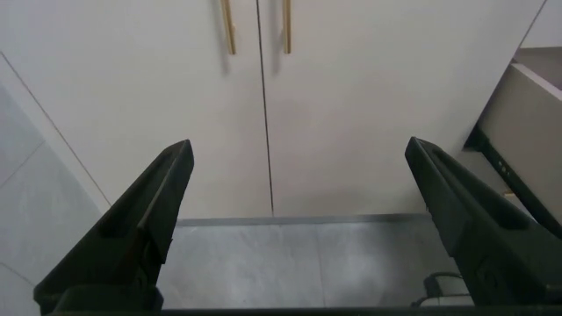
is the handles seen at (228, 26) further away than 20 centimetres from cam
yes

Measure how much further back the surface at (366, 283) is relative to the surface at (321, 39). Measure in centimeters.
29.4 centimetres

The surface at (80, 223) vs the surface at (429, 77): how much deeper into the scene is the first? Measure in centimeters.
14.3 centimetres

